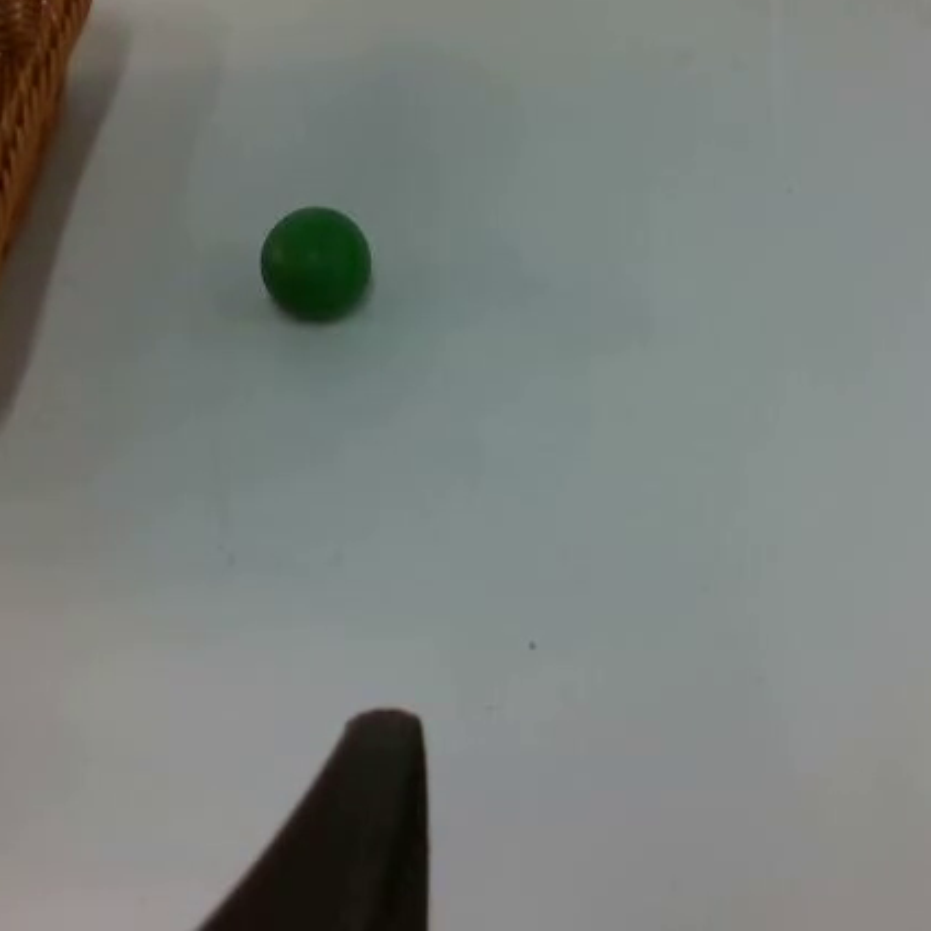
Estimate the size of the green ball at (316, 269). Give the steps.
Physical span ≈ 4.5 cm
Edge pixels: (316, 207), (316, 319)
Span in pixels = 319 - 207 = 112 px
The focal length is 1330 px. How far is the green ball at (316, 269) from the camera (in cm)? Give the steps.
Depth = focal length × physical span / span in pixels = 1330 × 4.5 / 112 = 53.4 cm
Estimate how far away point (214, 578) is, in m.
0.469
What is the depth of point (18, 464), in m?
0.506
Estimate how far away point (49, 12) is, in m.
0.588
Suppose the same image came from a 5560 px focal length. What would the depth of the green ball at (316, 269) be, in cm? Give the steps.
Depth = focal length × physical span / span in pixels = 5560 × 4.5 / 112 = 223.4 cm
